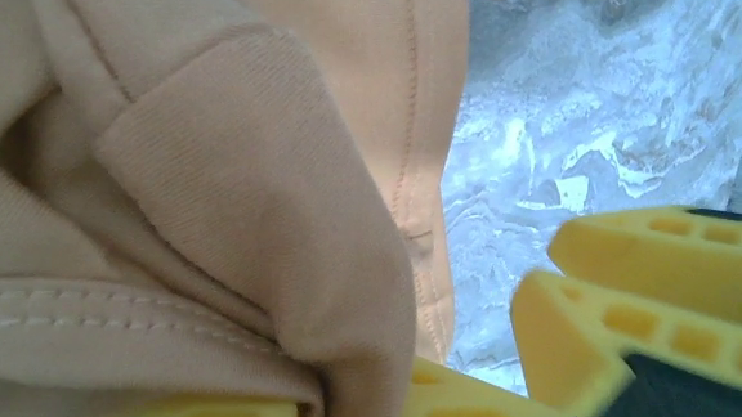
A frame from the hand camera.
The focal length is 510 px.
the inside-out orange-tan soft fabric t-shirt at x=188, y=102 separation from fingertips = 6 cm
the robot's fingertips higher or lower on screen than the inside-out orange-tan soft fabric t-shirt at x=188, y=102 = lower
